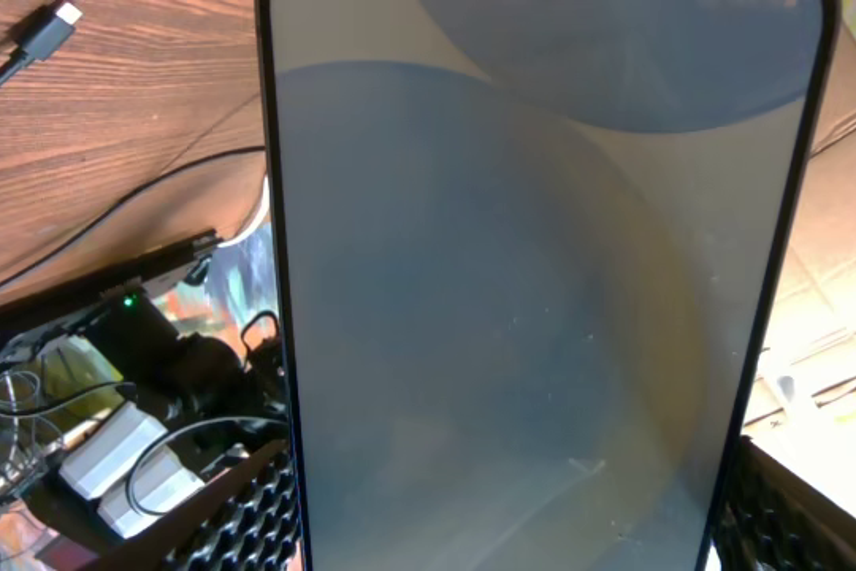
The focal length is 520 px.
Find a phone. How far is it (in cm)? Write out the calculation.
Location: (539, 151)
Edge pixels: (279, 285), (774, 285)
Apparent span = 774 − 279 = 495 px
Physical span ≈ 7.7 cm
Distance from the camera = focal length × physical span / apparent span = 520 × 7.7 / 495 = 8.1 cm
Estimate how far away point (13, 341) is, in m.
0.408
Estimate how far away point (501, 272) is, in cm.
8.1
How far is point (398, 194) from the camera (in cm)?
7.8
